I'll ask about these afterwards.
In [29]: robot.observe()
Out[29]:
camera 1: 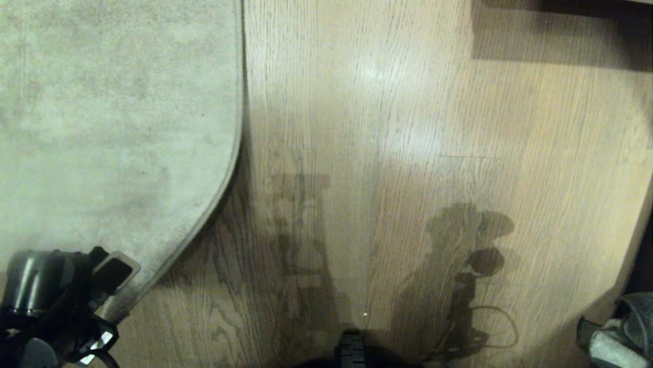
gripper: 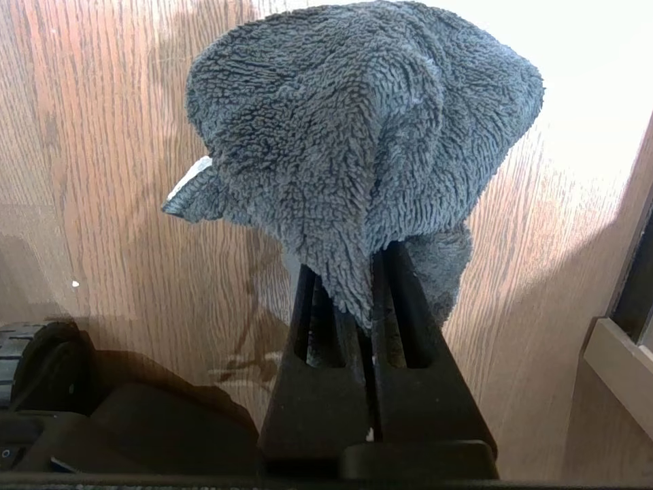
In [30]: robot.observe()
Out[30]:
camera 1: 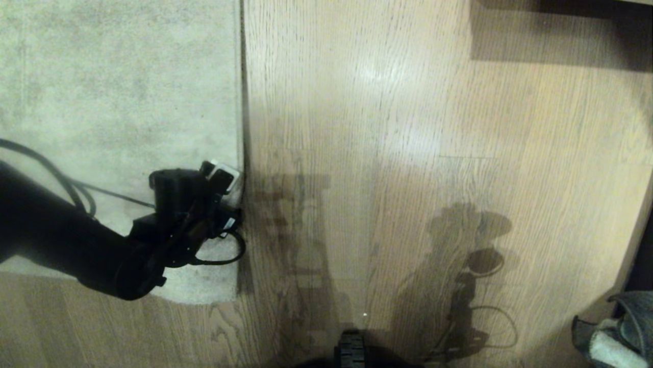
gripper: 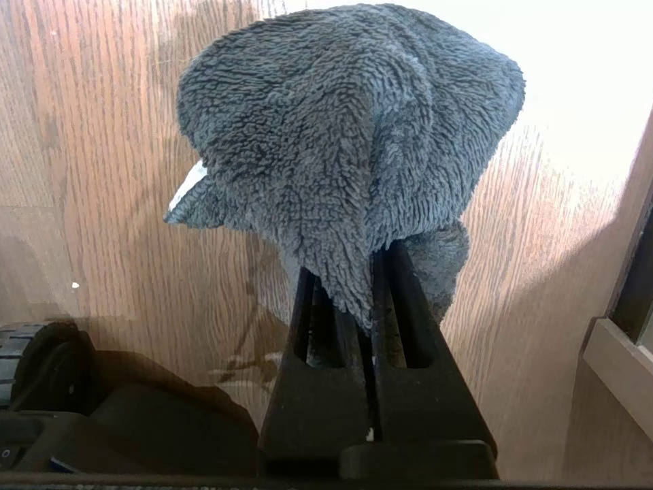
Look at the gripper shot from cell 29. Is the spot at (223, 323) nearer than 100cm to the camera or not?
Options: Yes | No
Yes
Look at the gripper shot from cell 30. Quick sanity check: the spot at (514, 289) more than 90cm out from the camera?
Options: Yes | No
No
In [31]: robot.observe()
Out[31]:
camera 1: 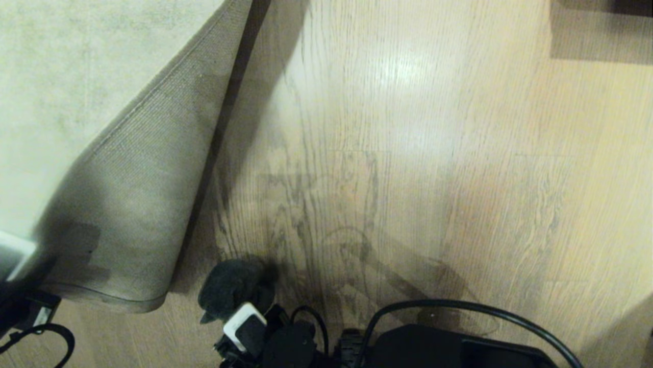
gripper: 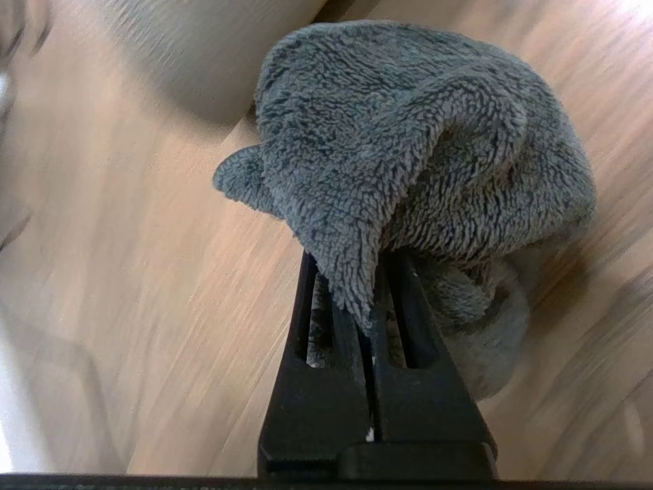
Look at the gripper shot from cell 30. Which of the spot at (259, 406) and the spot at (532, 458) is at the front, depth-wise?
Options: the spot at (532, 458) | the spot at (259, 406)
the spot at (259, 406)
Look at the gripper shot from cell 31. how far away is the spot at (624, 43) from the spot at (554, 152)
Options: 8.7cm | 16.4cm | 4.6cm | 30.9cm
8.7cm
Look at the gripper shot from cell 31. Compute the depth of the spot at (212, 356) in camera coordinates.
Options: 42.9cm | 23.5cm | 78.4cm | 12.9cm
42.9cm
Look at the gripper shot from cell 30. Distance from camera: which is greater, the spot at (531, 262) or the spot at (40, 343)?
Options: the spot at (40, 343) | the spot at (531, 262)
the spot at (531, 262)
